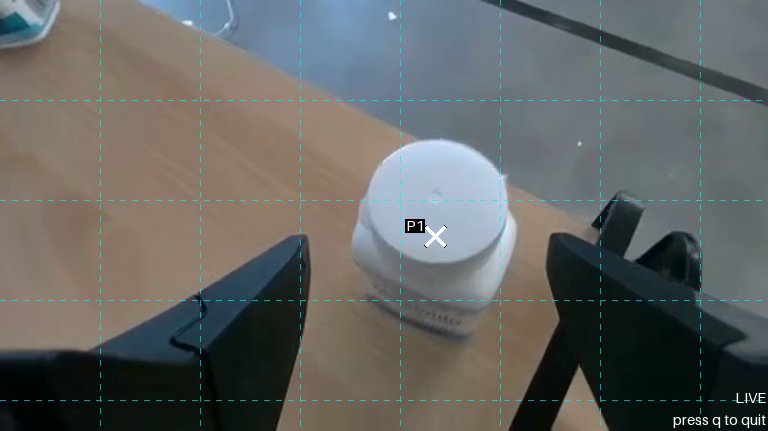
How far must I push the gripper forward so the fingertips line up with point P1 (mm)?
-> 13mm
